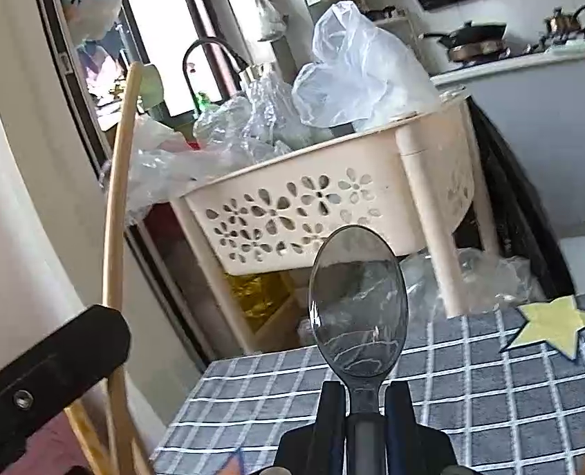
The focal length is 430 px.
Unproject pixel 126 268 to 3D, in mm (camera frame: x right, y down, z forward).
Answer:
(-268, 43, 649)

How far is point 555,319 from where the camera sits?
0.367 meters

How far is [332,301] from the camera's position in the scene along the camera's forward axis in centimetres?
13.1

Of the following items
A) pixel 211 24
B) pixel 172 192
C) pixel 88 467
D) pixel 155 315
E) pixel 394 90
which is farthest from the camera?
pixel 211 24

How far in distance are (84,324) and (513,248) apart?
1.968 ft

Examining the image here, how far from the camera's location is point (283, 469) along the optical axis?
0.079m

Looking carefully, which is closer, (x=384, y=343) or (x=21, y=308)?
(x=384, y=343)

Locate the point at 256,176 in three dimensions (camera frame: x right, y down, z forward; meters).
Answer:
(-0.043, -0.072, 0.504)

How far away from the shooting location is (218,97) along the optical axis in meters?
1.977

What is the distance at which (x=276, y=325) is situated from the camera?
74.5 cm

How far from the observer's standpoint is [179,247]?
2.426ft

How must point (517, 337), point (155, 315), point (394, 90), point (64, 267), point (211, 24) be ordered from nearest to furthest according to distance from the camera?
point (517, 337), point (394, 90), point (64, 267), point (155, 315), point (211, 24)

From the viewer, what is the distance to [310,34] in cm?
191.0

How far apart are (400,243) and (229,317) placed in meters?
0.320

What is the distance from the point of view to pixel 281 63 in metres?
1.944

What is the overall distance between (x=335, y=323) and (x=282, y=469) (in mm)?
56

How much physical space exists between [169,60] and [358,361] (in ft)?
6.470

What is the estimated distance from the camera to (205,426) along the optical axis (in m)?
0.452

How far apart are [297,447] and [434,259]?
373 millimetres

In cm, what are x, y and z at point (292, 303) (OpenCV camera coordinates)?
(-0.1, 12.4, 79.7)

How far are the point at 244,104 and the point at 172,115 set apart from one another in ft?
3.500

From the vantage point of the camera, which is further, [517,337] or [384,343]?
[517,337]
